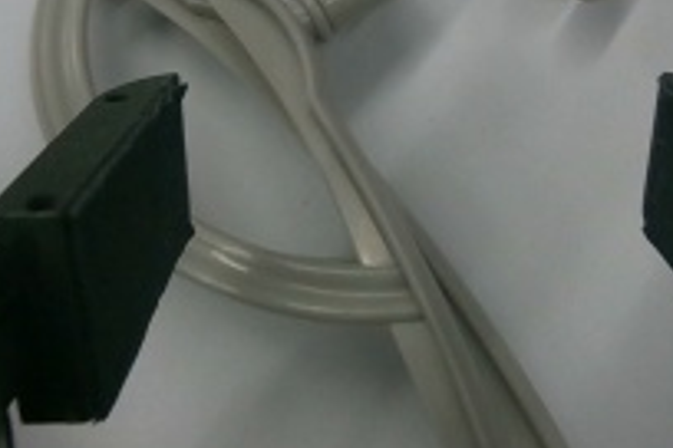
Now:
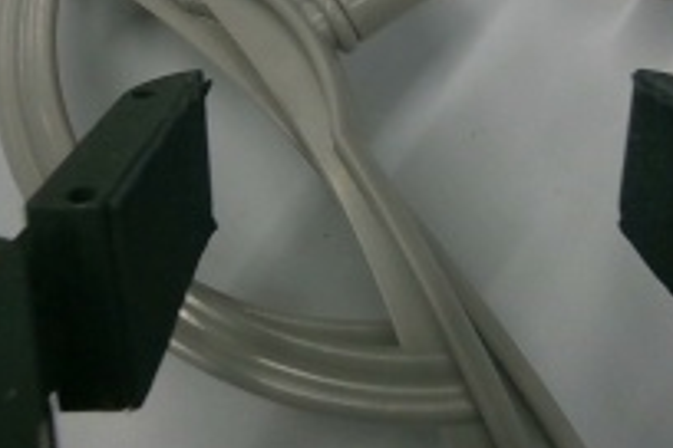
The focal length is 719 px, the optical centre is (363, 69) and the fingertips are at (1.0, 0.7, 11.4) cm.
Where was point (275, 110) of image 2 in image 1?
[267, 93]
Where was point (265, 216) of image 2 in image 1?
[256, 186]
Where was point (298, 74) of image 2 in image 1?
[284, 59]
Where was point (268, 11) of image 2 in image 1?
[261, 8]
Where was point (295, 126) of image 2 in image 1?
[283, 106]
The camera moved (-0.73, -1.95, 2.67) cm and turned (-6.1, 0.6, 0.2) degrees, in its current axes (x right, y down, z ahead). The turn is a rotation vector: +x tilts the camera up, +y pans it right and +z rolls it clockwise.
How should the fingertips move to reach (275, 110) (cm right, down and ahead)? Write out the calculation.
Same point in image 1: (267, 93)
Lens distortion: small
With the camera's turn undone = (267, 93) rotated by (6.1, -0.6, -0.2) degrees = (259, 17)
Shift in y = 17 − 110 = -93 px
Pixels from centre = 17 − 69 = -52 px
Depth = (focal length × move down − pixels from centre × move ahead) / shift = (719 × (-1.95) − (-52) × 2.67) / (-93) = (-1402.05 − (-138.84)) / (-93) = -1263.21 / (-93) = 13.6 cm
Right of the camera = (x − centre x) × depth / focal length = (275 − 363) × 13.6 / 719 = -1.7 cm
Down from the camera = (y − centre y) × depth / focal length = (110 − 69) × 13.6 / 719 = 0.8 cm
Offset = (right, down, depth) − fingertips = (-1.7, 0.8, 13.6) − (1.0, 0.7, 11.4) = (-2.7, 0.1, 2.2) cm
If I closed now, would that point be between the fingertips? no
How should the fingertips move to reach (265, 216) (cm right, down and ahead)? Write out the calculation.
Same point in image 1: (256, 186)
Lens distortion: small
With the camera's turn undone = (256, 186) rotated by (6.1, -0.6, -0.2) degrees = (250, 109)
Shift in y = 109 − 216 = -107 px
Pixels from centre = 109 − 69 = 40 px
Depth = (focal length × move down − pixels from centre × move ahead) / shift = (719 × (-1.95) − 40 × 2.67) / (-107) = (-1402.05 − 106.8) / (-107) = -1508.85 / (-107) = 14.1 cm
Right of the camera = (x − centre x) × depth / focal length = (265 − 363) × 14.1 / 719 = -1.9 cm
Down from the camera = (y − centre y) × depth / focal length = (216 − 69) × 14.1 / 719 = 2.9 cm
Offset = (right, down, depth) − fingertips = (-1.9, 2.9, 14.1) − (1.0, 0.7, 11.4) = (-2.9, 2.2, 2.7) cm
If I closed now, would that point be between the fingertips? no
